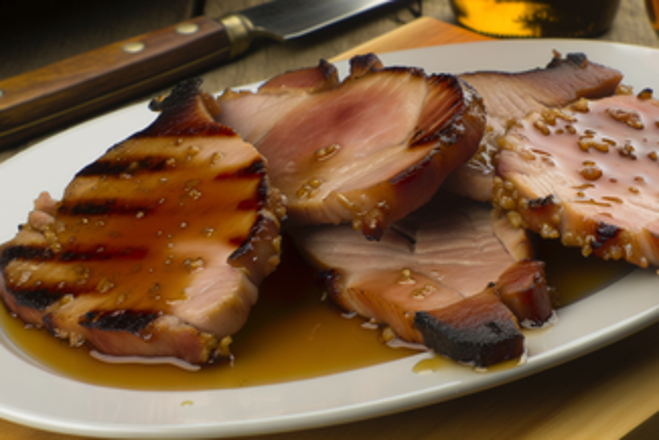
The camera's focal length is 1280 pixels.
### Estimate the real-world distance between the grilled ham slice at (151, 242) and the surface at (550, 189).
About 12.1cm, straight-line.

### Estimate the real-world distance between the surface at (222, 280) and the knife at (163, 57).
About 22.7cm, straight-line.

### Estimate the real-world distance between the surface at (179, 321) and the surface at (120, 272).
About 3.1cm, straight-line.

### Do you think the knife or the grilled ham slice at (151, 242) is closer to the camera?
That would be the grilled ham slice.

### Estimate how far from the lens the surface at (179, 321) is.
It's roughly 36.0cm from the lens.

